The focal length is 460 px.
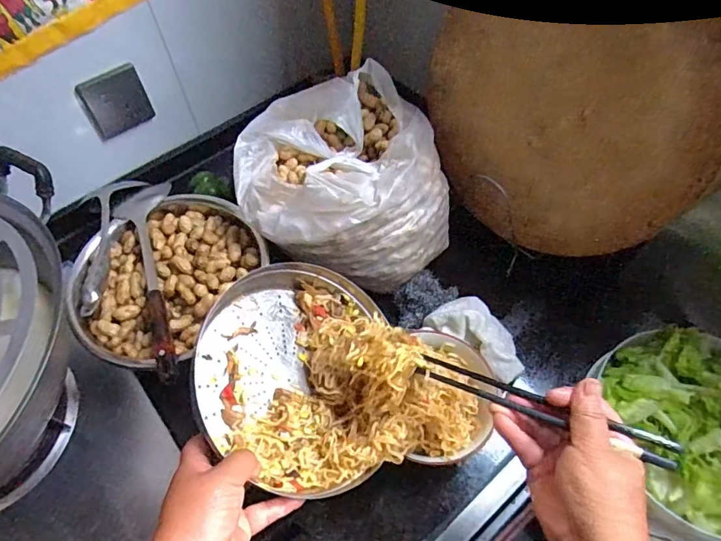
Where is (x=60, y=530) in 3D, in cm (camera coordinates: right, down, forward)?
(-32.4, 28.1, 48.5)

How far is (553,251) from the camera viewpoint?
0.605 metres

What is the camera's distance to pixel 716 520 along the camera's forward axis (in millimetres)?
468

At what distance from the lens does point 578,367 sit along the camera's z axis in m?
0.599

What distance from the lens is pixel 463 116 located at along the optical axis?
2.008 ft

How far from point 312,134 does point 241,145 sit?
0.090 metres

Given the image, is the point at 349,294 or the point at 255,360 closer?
the point at 255,360

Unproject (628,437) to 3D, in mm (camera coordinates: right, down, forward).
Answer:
(200, 125, 359)

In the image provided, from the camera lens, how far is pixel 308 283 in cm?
49.8

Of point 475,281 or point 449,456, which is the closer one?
point 449,456

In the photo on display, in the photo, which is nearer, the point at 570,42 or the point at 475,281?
the point at 570,42

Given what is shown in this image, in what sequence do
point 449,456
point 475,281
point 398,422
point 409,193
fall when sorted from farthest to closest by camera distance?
point 475,281, point 409,193, point 449,456, point 398,422

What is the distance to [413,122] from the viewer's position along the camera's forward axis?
60.9 centimetres

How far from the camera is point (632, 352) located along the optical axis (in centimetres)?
56.2

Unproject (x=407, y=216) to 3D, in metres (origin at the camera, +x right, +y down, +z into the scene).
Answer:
(0.055, -0.063, 0.555)

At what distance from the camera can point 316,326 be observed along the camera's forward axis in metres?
0.491

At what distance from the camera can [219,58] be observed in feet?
2.304

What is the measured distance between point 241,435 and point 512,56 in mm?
495

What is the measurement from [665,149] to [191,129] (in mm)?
648

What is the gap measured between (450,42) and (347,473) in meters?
0.506

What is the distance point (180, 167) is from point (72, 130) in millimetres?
172

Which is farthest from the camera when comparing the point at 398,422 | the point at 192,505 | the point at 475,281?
the point at 475,281

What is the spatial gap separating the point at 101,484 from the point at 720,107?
71.9 cm
